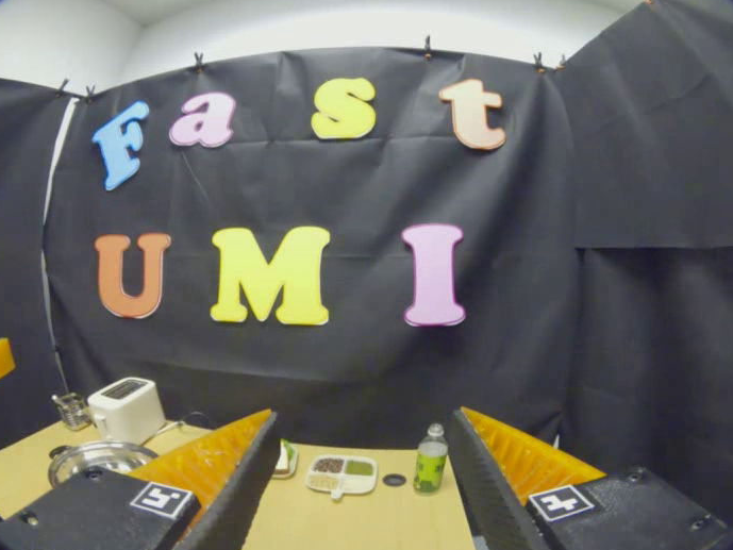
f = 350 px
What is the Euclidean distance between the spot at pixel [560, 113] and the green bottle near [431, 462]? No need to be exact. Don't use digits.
One hundred sixteen centimetres

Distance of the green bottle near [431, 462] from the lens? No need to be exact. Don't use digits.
Fifty-seven centimetres

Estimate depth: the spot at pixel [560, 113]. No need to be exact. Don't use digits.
Eighty-six centimetres

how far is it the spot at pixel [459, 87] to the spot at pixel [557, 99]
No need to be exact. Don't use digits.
Thirty-four centimetres

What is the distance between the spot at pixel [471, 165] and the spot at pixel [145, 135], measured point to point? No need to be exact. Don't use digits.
One hundred eight centimetres

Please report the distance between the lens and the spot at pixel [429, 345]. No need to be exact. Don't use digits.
Ninety-two centimetres

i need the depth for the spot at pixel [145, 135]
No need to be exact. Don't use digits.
Ninety-one centimetres

